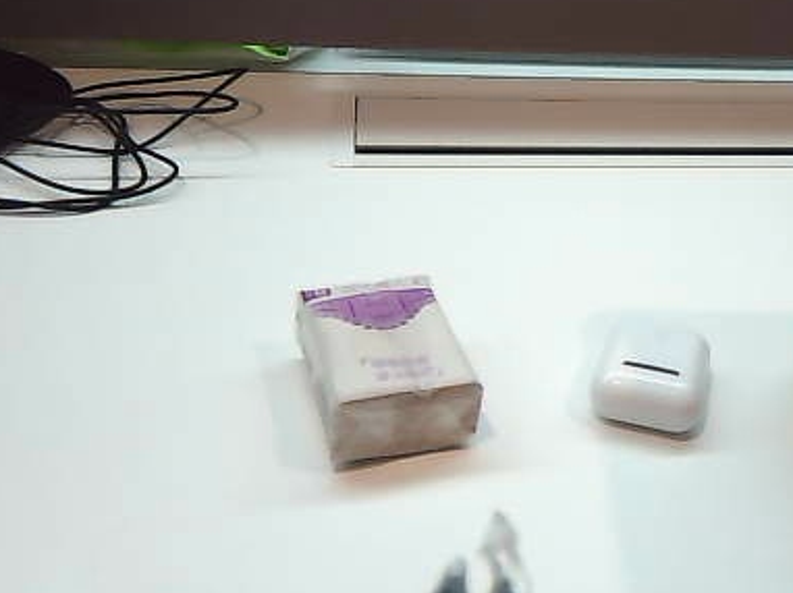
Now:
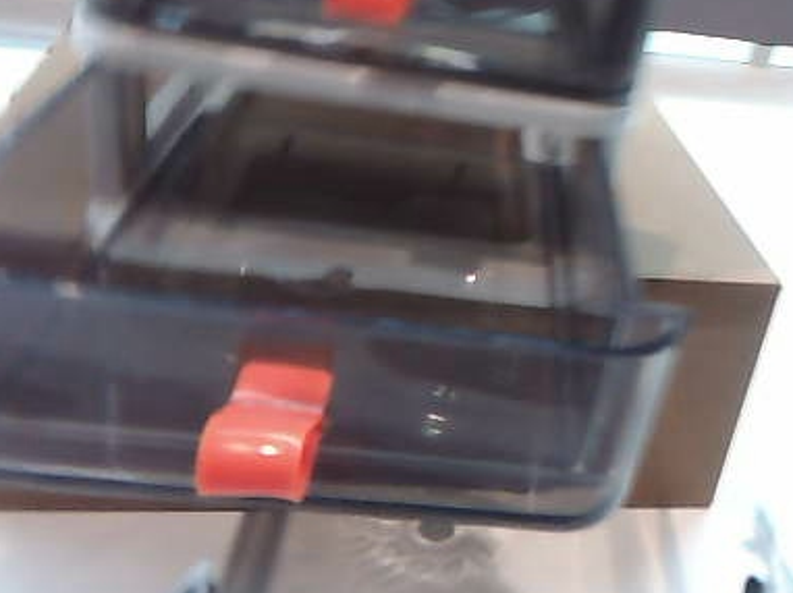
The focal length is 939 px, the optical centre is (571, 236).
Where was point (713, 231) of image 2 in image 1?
out of view
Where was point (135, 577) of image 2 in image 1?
out of view
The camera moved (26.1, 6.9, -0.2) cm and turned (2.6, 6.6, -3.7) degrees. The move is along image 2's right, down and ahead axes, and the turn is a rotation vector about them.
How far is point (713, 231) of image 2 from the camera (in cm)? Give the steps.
Match in image 1: out of view, so can't triangulate
Depth by eye ≈ 31.5 cm
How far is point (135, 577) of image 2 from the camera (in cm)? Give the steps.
Match in image 1: out of view, so can't triangulate
Depth by eye ≈ 26.9 cm
